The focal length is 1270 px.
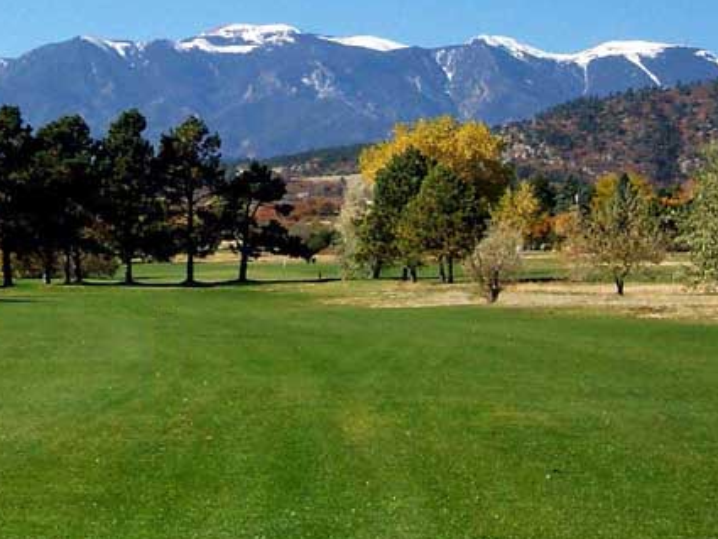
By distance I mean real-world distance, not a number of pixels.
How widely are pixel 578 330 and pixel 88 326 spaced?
17.3 m

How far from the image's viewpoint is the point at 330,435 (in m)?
19.4

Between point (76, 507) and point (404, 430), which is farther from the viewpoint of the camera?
point (404, 430)

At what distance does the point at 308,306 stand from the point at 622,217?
21681 mm

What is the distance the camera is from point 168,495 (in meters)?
14.5

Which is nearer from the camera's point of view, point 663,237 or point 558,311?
point 558,311

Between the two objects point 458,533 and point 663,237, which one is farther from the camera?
point 663,237

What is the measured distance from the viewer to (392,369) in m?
30.0

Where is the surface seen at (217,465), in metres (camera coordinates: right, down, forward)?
(-1.85, 2.56, 16.52)

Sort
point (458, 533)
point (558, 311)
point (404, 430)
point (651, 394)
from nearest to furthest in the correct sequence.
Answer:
point (458, 533) → point (404, 430) → point (651, 394) → point (558, 311)

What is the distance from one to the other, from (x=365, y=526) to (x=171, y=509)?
2.18 m

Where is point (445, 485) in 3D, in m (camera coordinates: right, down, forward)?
(1.01, 2.58, 15.51)

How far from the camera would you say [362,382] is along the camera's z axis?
26.9 metres

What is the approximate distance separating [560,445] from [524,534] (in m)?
5.96

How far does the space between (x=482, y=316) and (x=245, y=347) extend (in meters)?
19.5

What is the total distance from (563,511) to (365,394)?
10732mm

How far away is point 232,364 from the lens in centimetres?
3098

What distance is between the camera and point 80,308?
60.7 m

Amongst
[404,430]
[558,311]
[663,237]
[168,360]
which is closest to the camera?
[404,430]

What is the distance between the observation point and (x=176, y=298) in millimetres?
76881

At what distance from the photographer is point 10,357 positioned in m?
32.3

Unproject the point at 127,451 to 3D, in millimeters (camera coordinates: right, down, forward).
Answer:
(-3203, 2540, 17438)

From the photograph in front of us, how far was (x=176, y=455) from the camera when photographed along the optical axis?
1723 centimetres
